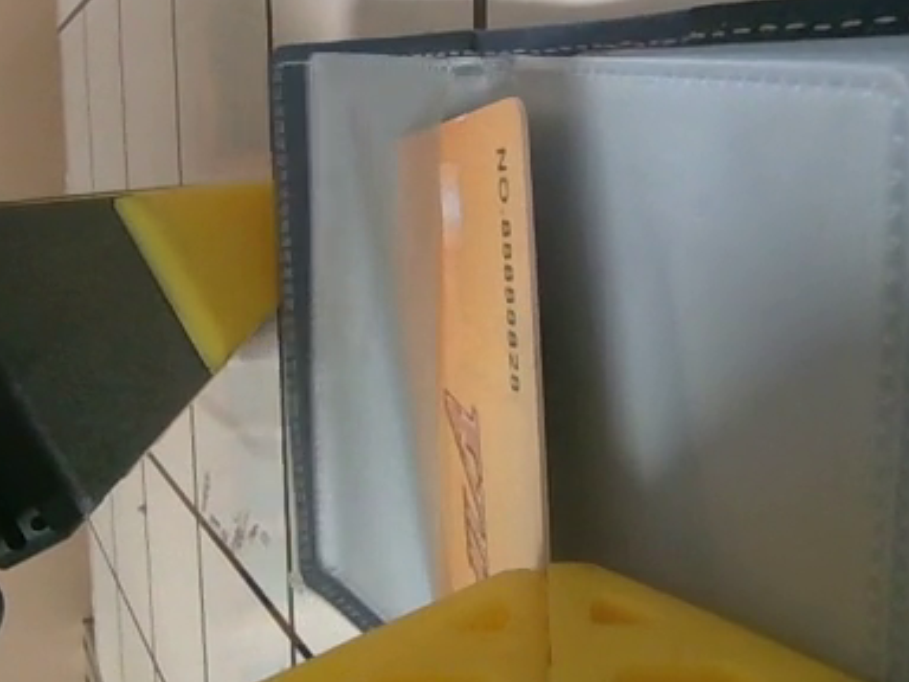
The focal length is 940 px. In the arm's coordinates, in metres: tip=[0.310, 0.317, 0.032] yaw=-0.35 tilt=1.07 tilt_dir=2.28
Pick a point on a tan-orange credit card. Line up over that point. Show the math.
Tan-orange credit card: at (484, 337)
Going straight down, the gripper lands at: (683, 586)
Offset right in the picture ≈ -0.012 m
Offset up in the picture ≈ 0.027 m
Picture right, in the arm's axes = (cos(yaw), sin(yaw)) = (cos(-0.35), sin(-0.35)) = (0.939, -0.343)
Picture up, in the arm's axes = (-sin(yaw), cos(yaw)) = (0.343, 0.939)
Move = offset right × picture right + offset up × picture up = -0.012 × (0.939, -0.343) + 0.027 × (0.343, 0.939) = (-0.002, 0.029) m
New position = tip + move = (0.310, 0.317) + (-0.002, 0.029) = (0.308, 0.346) m
Length of the move = √((-0.002)² + 0.029²) = 0.029 m
Lined up already (within 0.02 m)? 0.029 ≥ 0.02, so no
